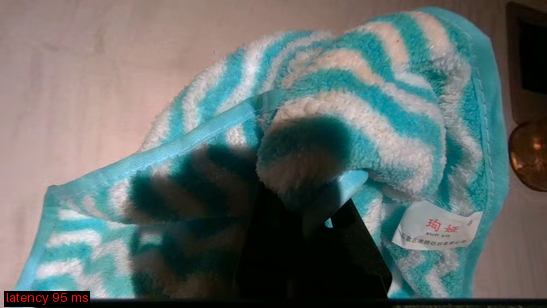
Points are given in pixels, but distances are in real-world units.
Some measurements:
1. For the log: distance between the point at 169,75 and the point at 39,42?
Approximately 6.7 cm
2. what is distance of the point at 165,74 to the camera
Approximately 16.1 cm
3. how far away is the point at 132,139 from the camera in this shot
Approximately 15.5 cm
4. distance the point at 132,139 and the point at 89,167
Approximately 2.6 cm
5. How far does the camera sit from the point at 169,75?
Approximately 16.2 cm
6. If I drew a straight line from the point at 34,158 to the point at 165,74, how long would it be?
Approximately 7.9 cm
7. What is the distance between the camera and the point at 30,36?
Approximately 14.5 cm
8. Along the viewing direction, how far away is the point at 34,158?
Approximately 13.7 cm
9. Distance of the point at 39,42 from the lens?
Approximately 14.5 cm
